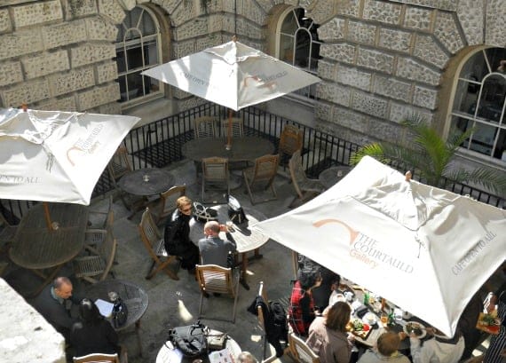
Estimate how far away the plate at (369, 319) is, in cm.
686.3
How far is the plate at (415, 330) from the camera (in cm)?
662.9
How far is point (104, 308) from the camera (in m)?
6.727
